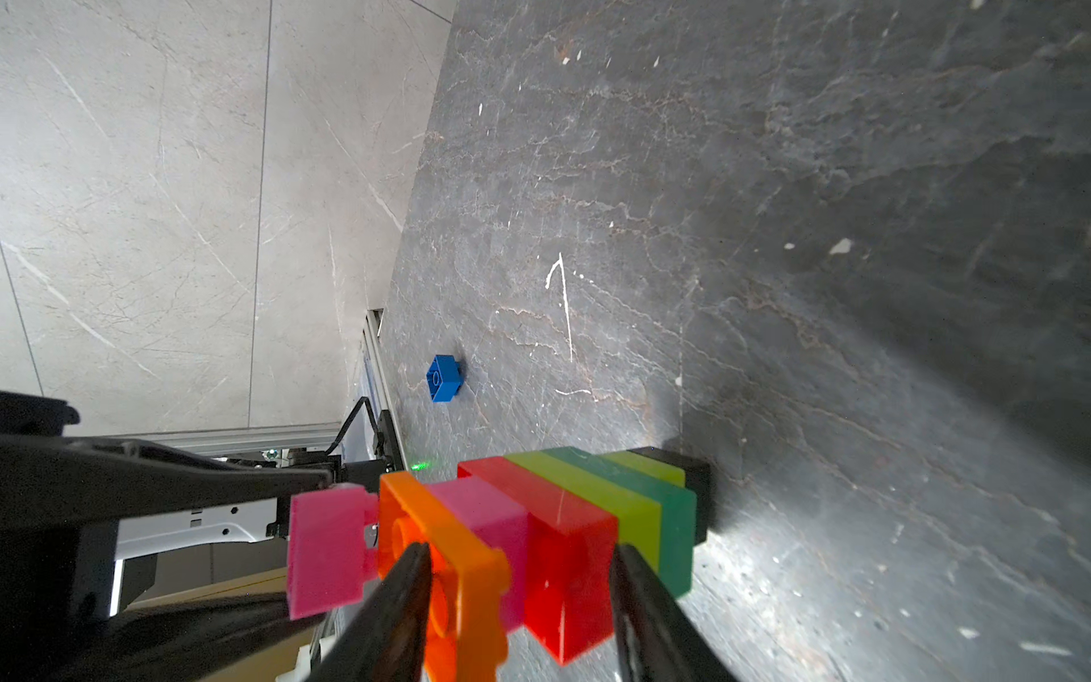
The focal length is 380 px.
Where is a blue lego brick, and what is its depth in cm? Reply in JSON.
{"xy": [445, 379], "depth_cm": 36.0}
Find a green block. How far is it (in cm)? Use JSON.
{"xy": [638, 512], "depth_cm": 12.3}
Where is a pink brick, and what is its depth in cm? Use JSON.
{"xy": [331, 560], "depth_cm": 12.3}
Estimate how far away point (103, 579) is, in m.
0.122
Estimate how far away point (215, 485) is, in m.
0.116
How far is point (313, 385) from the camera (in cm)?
75.1
